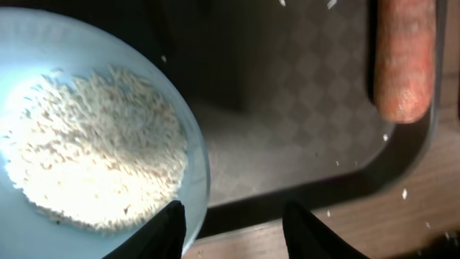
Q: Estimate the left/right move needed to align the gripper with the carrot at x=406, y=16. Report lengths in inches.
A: right by 3.3 in
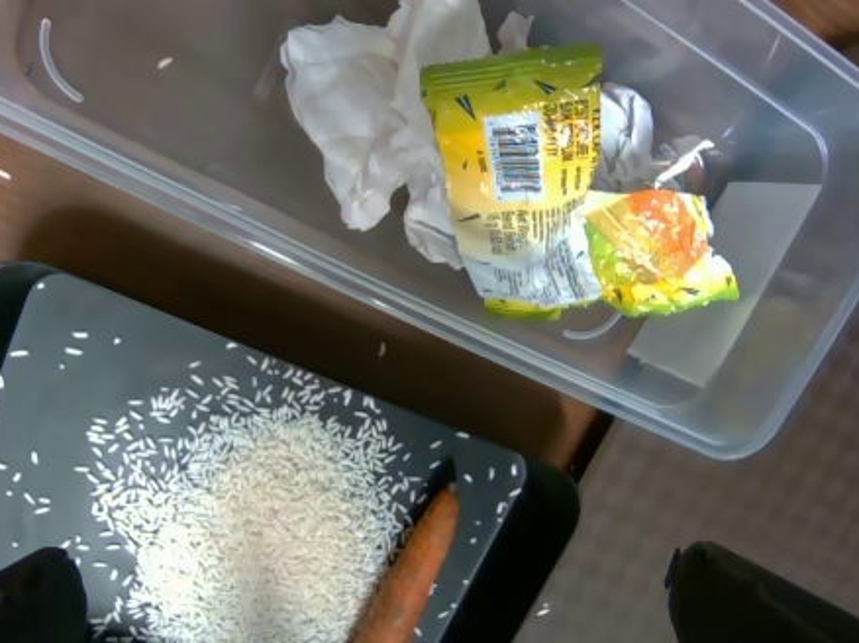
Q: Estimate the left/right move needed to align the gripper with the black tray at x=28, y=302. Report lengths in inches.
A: left by 5.6 in
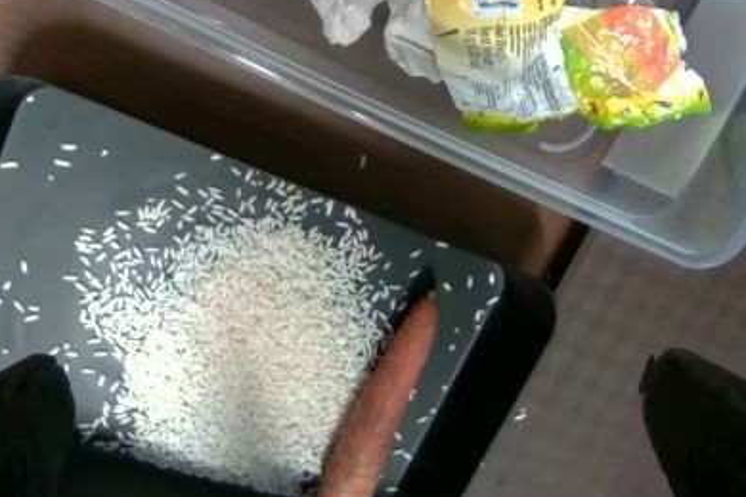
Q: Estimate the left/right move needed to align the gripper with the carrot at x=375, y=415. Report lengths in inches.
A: right by 0.5 in
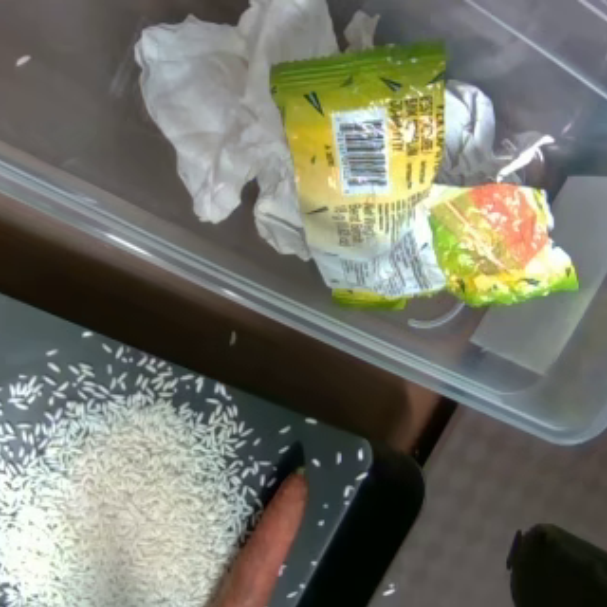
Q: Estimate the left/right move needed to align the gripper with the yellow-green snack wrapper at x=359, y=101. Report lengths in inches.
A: right by 1.8 in
